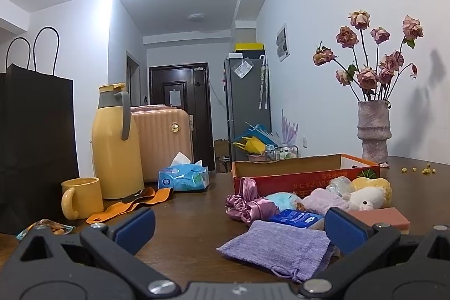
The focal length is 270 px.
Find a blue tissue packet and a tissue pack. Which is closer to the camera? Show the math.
Blue tissue packet: pixel (296, 218), depth ≈ 39.0 cm
Tissue pack: pixel (183, 176), depth ≈ 69.0 cm
Comparison: 39.0 < 69.0
Closer to the camera: blue tissue packet
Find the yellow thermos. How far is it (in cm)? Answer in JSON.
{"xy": [115, 141], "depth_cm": 61.9}
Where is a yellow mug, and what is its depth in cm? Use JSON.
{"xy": [81, 198], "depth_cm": 47.1}
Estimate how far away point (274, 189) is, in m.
0.515
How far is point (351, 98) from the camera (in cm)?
142.3
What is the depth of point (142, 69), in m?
4.412
